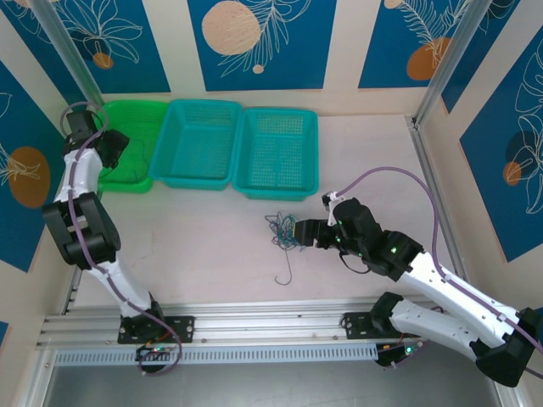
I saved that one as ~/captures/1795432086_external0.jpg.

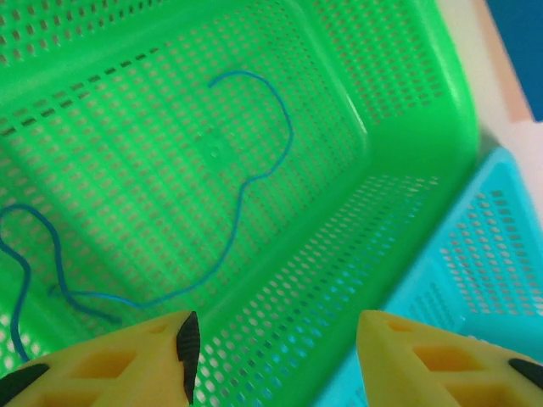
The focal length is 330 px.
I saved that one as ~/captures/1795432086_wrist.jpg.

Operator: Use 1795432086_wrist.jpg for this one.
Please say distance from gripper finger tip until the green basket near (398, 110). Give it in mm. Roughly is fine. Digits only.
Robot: 273
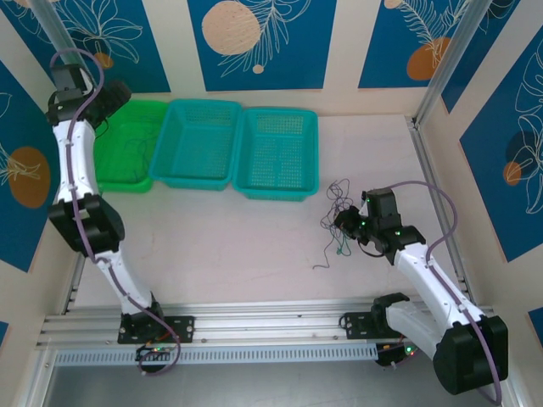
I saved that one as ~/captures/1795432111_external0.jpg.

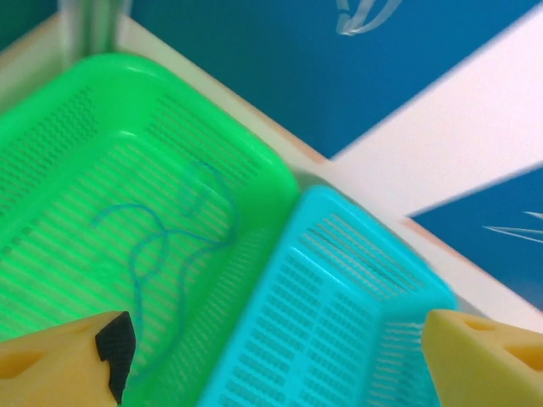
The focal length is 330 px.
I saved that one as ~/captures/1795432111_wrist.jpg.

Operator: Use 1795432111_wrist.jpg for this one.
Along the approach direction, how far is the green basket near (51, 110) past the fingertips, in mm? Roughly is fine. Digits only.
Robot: 216
